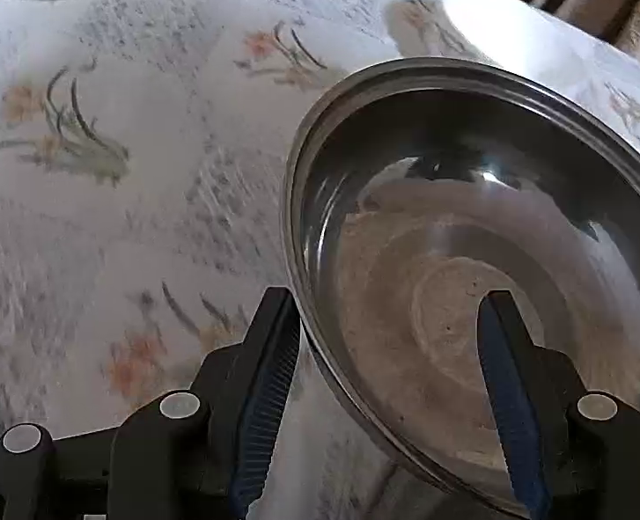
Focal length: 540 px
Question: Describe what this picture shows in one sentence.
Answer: A black gripper with two jaws is positioned at the rim of a shiny metal bowl resting on a pale, flower-patterned covering.

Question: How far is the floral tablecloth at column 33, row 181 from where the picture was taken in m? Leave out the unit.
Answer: 0.218

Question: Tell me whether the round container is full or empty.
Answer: It is empty.

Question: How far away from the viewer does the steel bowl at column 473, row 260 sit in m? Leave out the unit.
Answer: 0.181

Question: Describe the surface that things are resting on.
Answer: It is a surface with a pale covering printed with flowers.

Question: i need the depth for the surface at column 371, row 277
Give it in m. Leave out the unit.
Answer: 0.158

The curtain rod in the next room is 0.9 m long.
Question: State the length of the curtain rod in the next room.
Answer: 0.9 m

